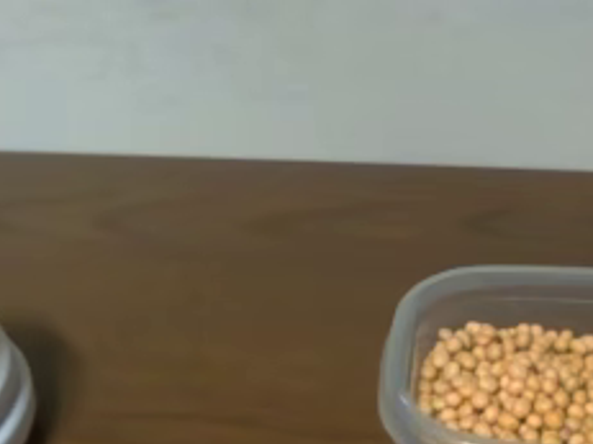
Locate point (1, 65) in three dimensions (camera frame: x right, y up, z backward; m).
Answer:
(-0.212, 0.112, -0.643)

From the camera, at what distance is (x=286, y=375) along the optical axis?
1.331ft

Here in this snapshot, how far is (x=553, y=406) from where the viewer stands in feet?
0.897

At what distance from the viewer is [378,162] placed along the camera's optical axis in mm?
623

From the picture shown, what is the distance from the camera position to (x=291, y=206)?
57.5cm

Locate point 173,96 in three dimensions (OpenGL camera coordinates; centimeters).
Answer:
(-8.6, 9.0, -62.7)

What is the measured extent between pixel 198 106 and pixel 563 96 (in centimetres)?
26.1

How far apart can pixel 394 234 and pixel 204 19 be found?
0.204 metres

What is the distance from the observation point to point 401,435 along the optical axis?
0.265 metres

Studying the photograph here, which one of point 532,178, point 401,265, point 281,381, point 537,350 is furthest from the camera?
point 532,178

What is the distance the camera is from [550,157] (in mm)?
589

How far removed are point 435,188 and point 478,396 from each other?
1.017 ft

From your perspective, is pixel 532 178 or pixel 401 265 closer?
pixel 401 265

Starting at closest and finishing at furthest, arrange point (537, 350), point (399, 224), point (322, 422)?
point (537, 350)
point (322, 422)
point (399, 224)

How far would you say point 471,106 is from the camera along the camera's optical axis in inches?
22.98

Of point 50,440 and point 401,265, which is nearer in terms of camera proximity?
point 50,440

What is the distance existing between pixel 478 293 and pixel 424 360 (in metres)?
0.047

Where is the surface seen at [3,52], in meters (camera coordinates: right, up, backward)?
(-0.208, 0.120, -0.639)

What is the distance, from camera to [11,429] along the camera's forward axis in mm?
351

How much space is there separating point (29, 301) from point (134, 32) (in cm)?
21.7

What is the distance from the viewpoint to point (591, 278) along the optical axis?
33.2 cm

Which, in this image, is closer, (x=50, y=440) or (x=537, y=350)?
(x=537, y=350)

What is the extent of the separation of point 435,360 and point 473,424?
3.7 cm
